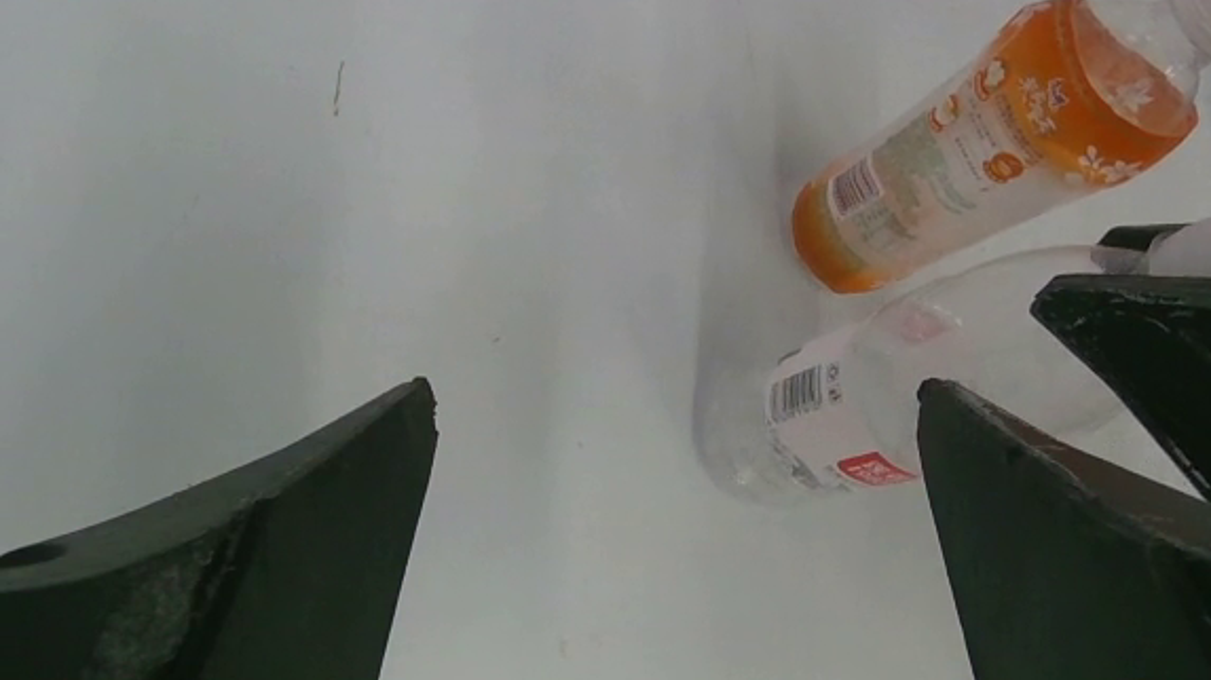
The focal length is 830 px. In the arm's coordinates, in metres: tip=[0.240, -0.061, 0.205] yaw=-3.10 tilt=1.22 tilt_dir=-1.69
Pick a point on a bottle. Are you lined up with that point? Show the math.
Bottle: at (1072, 104)
Spot straight below the gripper: (476, 481)
Offset right in the image ≈ 0.157 m
Offset up in the image ≈ 0.113 m
Image right, in the arm's axes = (cos(yaw), sin(yaw)) = (cos(-3.10), sin(-3.10)) = (-0.999, -0.042)
Image up, in the arm's axes = (-sin(yaw), cos(yaw)) = (0.042, -0.999)
Move = offset right · image right + offset up · image up = 0.157 · (-0.999, -0.042) + 0.113 · (0.042, -0.999) = (-0.152, -0.119) m
Target = tip + move = (0.240, -0.061) + (-0.152, -0.119) = (0.088, -0.180) m
Length of the move = √((-0.152)² + (-0.119)²) = 0.193 m
Lined up (within 0.02 m)? 0.193 ≥ 0.02, so no
